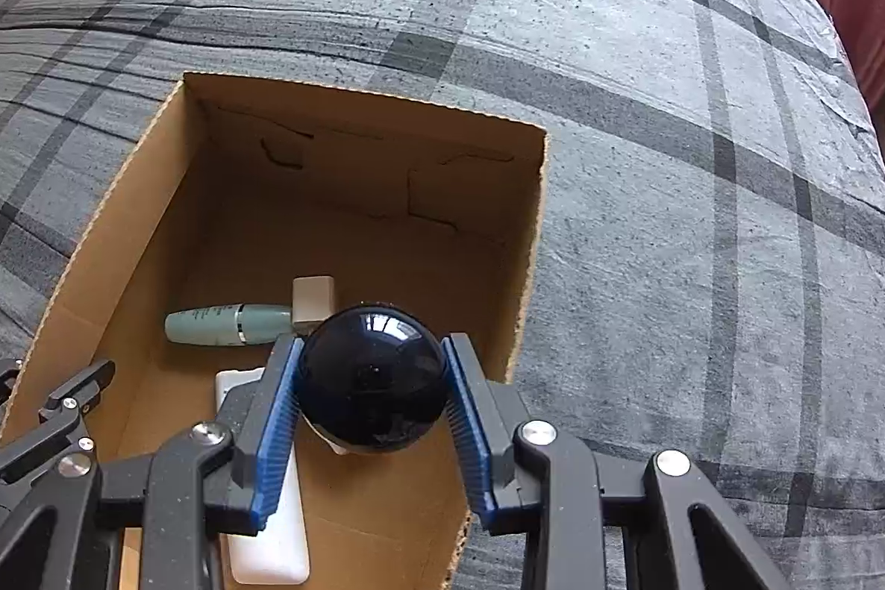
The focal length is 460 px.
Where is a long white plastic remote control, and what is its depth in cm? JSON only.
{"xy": [271, 557], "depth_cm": 20.2}
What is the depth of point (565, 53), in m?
0.40
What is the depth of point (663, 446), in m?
0.24
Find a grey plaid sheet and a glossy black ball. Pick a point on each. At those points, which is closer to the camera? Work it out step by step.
Grey plaid sheet: pixel (724, 297), depth ≈ 27.9 cm
Glossy black ball: pixel (371, 382), depth ≈ 9.7 cm
Depths: 9.7 < 27.9
Closer: glossy black ball
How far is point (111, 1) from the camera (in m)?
0.49
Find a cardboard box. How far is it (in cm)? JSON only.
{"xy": [251, 183], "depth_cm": 33.5}
